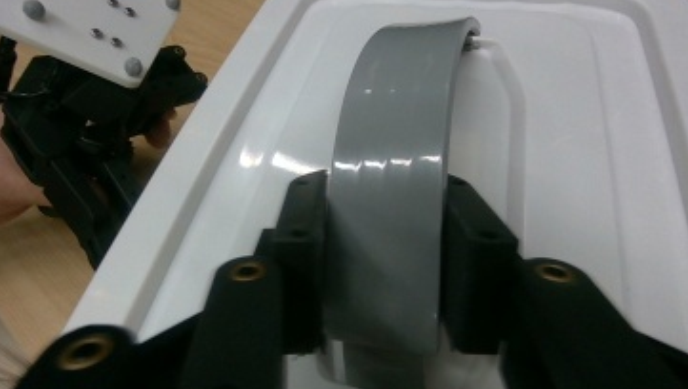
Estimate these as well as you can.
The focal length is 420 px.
Between the spot at pixel 199,182 and the grey strap handle seen at 399,122, what's the distance?
1. 5 cm
2. 7 cm
3. 3 cm
4. 12 cm
Answer: 2.
the depth at the spot at pixel 100,109?
1. 19 cm
2. 28 cm
Answer: 1.
Need depth of the spot at pixel 46,193 from the camera.
1. 44 cm
2. 29 cm
3. 12 cm
4. 19 cm
Answer: 4.
